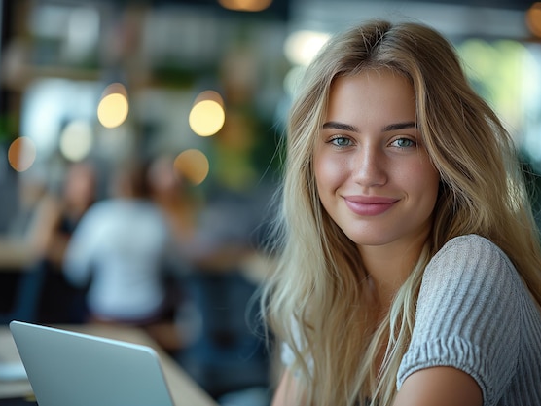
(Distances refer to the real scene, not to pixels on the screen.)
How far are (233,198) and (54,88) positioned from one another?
5.88ft

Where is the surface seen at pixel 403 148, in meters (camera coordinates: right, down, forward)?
(0.25, -0.10, 1.50)

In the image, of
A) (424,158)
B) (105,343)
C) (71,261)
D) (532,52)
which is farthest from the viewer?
(532,52)

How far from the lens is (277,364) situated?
3.91 m

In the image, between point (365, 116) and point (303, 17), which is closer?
point (365, 116)

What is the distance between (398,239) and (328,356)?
0.33m

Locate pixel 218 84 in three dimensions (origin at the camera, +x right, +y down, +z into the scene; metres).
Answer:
(-0.46, -1.04, 7.00)

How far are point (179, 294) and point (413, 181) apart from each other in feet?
13.5

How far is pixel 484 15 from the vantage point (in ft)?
26.5

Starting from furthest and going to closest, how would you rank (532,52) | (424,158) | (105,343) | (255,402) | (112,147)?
1. (532,52)
2. (112,147)
3. (255,402)
4. (424,158)
5. (105,343)

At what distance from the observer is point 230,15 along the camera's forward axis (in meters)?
7.33

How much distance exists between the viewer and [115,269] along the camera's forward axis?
470 centimetres

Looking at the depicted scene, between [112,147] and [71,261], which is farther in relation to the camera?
[112,147]

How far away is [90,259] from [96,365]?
3.56m

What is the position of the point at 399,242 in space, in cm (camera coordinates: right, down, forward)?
(26, 8, 164)

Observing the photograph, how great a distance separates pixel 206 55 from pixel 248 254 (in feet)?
7.03

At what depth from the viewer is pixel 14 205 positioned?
6.28 meters

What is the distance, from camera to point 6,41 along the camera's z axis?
6.85 m

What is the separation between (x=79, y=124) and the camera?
6.82m

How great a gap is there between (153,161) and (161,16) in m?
1.51

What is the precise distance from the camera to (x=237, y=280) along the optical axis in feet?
17.3

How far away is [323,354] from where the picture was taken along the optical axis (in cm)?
177

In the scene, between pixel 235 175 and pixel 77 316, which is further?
pixel 235 175
